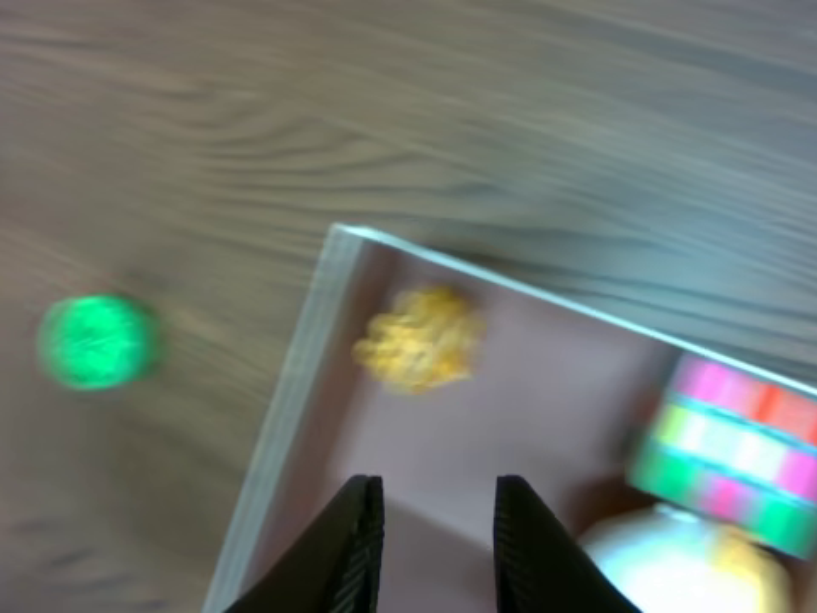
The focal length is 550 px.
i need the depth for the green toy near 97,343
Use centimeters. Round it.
29 cm.

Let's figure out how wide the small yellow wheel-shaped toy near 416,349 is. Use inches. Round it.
2 in.

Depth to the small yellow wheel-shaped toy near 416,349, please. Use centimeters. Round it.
23 cm.

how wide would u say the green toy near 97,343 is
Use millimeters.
49 mm.

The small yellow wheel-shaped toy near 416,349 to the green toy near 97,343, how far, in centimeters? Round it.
18 cm.

